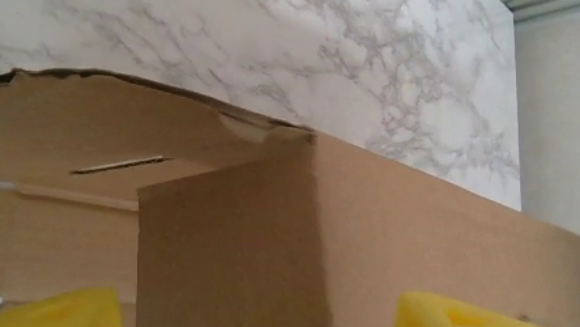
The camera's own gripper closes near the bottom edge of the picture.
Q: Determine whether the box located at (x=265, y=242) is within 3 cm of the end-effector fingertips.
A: yep
